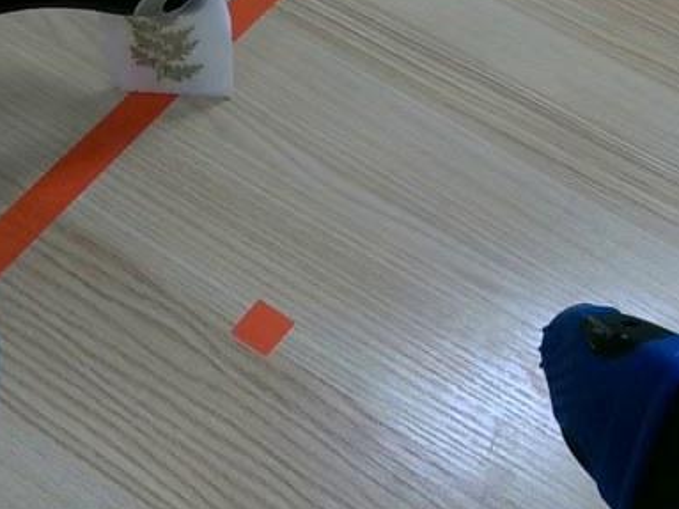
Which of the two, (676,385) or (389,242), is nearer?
(676,385)

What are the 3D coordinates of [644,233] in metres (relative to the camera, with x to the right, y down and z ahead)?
(0.152, -0.010, 0.348)

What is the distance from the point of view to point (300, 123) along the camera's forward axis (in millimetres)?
355

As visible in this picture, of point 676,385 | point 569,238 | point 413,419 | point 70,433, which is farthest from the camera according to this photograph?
point 569,238

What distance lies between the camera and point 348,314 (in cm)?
30.7

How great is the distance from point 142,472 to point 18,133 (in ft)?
0.574

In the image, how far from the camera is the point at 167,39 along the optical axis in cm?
31.6

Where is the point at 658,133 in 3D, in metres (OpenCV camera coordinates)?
(0.173, -0.065, 0.381)

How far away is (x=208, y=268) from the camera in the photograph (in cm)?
31.0

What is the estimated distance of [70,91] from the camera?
0.347 metres

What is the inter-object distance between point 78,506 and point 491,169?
245 millimetres

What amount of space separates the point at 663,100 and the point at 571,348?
339mm

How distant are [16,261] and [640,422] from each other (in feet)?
0.912

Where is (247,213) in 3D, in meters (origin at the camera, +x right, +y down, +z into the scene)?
(-0.043, -0.019, 0.326)

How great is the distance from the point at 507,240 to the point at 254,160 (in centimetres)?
12.8

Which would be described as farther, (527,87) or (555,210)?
(527,87)

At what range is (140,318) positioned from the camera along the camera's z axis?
294 mm

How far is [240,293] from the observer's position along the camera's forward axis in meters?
0.306

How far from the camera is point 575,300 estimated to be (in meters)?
0.325

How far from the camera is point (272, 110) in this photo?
0.357 m

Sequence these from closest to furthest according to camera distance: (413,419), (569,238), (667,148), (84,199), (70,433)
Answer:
(70,433) → (413,419) → (84,199) → (569,238) → (667,148)

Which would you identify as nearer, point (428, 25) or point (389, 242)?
point (389, 242)

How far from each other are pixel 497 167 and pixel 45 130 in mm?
222
